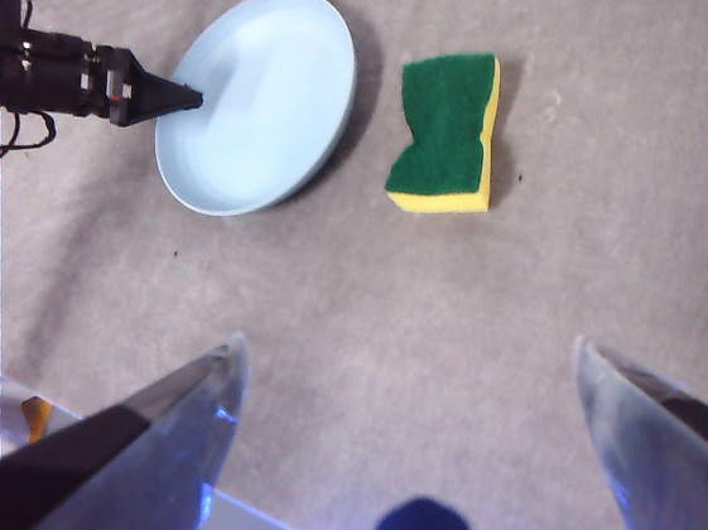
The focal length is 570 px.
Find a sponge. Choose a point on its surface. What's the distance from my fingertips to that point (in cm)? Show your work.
Where the fingertips would meet: pixel (413, 352), depth ≈ 13.4 cm
Sponge: pixel (444, 131), depth ≈ 36.4 cm
Forward = object depth - fingertip depth = 36.4 - 13.4 = 23.0 cm
Right of the fingertips ≈ 2.0 cm
Down from the fingertips ≈ -9.7 cm
Total distance = √(forward² + right² + down²) = √(23.0² + 2.0² + (-9.7)²) = 25.0 cm
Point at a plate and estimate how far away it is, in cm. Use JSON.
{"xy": [259, 99], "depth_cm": 48.4}
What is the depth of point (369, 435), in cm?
36.3
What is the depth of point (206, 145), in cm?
49.4
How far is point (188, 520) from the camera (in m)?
0.091
